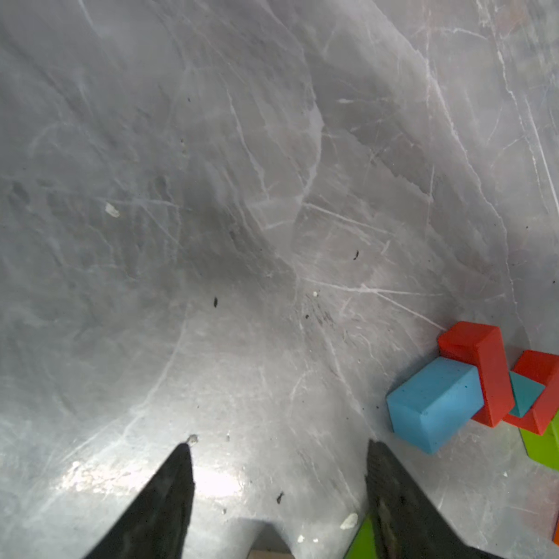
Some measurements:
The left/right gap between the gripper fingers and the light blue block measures 8.4 centimetres right.
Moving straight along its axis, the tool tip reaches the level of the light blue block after 7.3 centimetres.
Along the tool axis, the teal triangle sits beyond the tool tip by 10.7 centimetres.
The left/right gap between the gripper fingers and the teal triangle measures 17.3 centimetres right.
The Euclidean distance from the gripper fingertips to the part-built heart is 18.2 centimetres.
